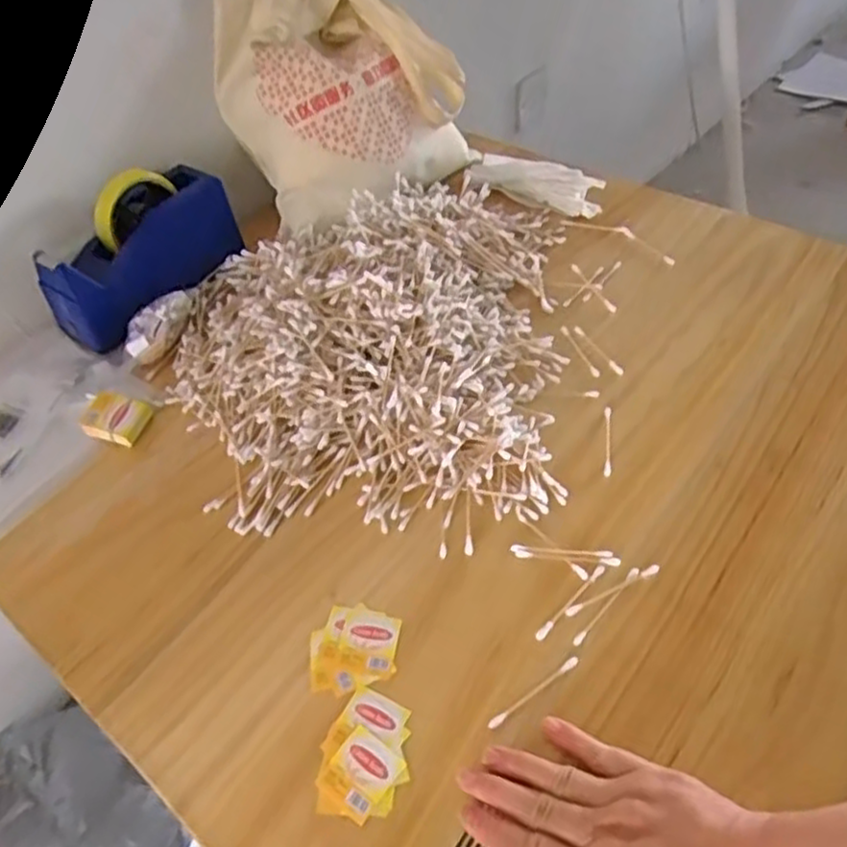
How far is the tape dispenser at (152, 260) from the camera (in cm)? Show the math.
Endpoints: (53, 317), (230, 206)
True size ≈ 21.3 cm
Apparent size = √((230 − 53)² + (317 − 206)²) = 209 px
Focal length ≈ 710 px
Distance = focal length × true size ÷ apparent size = 710 × 21.3 ÷ 209 = 72.4 cm
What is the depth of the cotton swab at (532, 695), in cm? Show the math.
Endpoints: (488, 728), (577, 658)
True size ≈ 7.4 cm
Apparent size = √((577 − 488)² + (728 − 658)²) = 113 px
Distance = focal length × true size ÷ apparent size = 710 × 7.4 ÷ 113 = 46.5 cm
